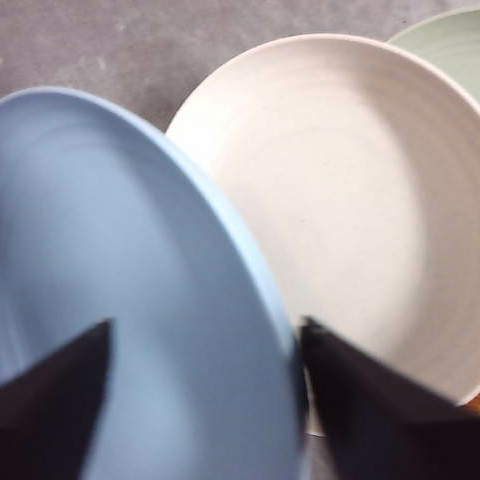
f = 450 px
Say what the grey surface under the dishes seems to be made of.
It looks like concrete or stone.
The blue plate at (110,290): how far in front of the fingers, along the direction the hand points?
46 mm.
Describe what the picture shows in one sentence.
A blue plate is held between two dark, blurry gripper fingers above a grey surface, with a cream plate and part of a pale green one beside it.
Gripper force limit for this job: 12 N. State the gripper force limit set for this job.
12 N
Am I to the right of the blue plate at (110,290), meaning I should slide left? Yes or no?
Yes.
